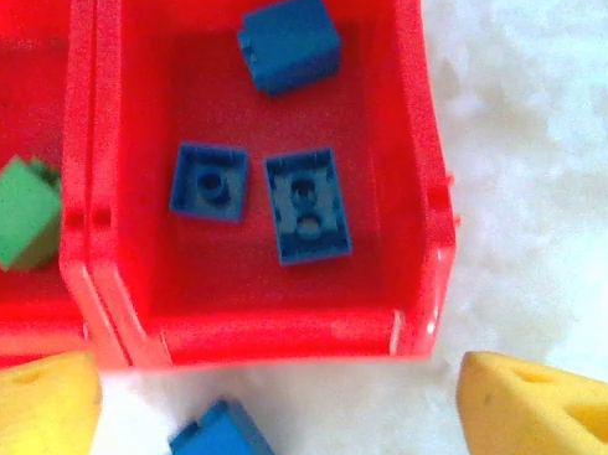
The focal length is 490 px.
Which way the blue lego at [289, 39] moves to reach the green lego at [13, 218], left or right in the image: left.
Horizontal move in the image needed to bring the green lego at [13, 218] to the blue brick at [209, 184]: right.
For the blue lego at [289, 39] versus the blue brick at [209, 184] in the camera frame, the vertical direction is up.
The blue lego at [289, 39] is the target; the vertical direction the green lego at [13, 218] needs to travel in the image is up.
